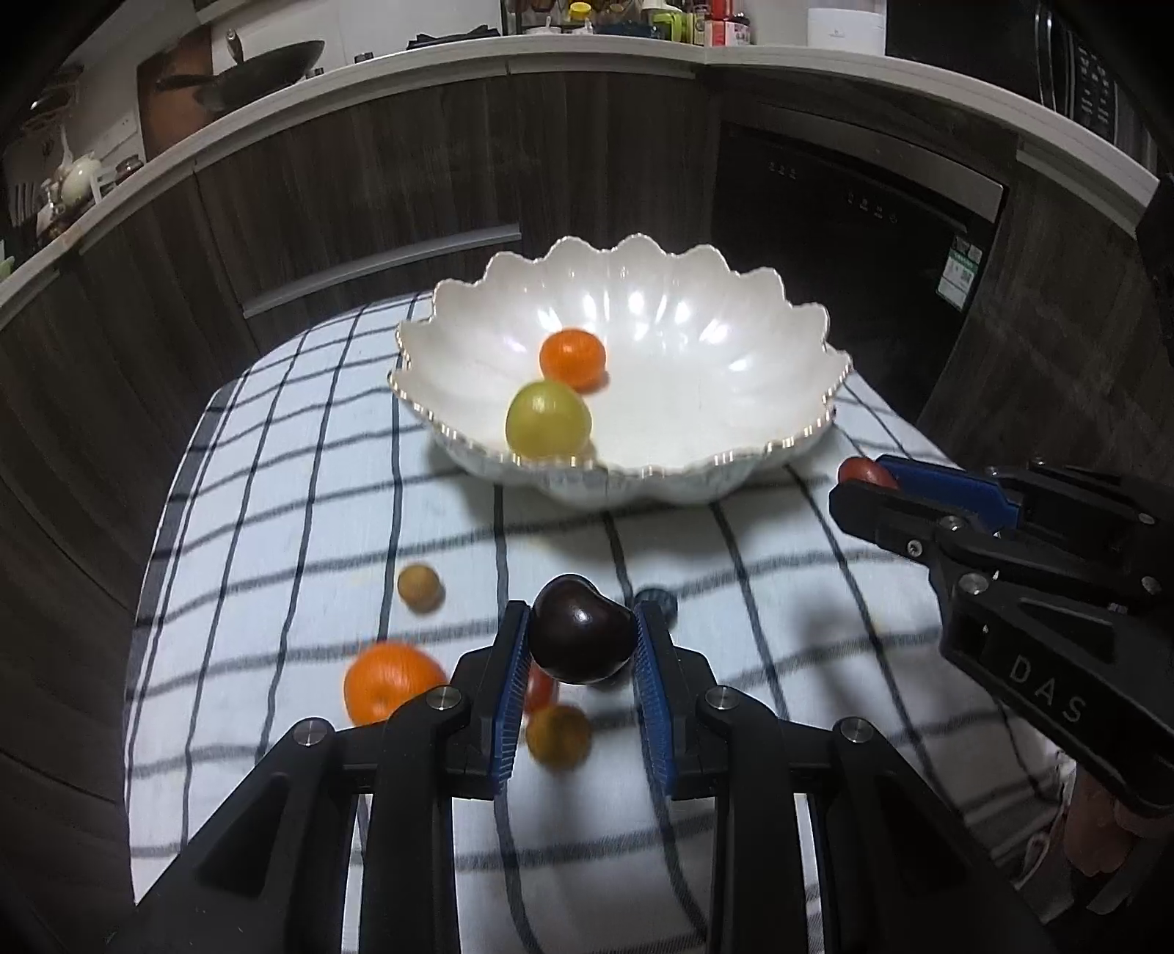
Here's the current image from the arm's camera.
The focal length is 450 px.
Q: How wide does the hand have to open to take the small brownish round fruit near 420,587? No need to be exact. Spell it out.
A: Twenty-six millimetres
Q: How far does the scalloped white bowl near 771,456 sit from the yellowish fruit near 559,736? No need to be exact. Spell it out.
A: One hundred fifty-two millimetres
Q: Depth to the scalloped white bowl, please. No need to be exact. Spell it out.
A: One hundred ninety-six millimetres
Q: Estimate the distance that separates the small brownish round fruit near 420,587 and the green round fruit near 547,425. No need to be exact. Spell it out.
A: One hundred three millimetres
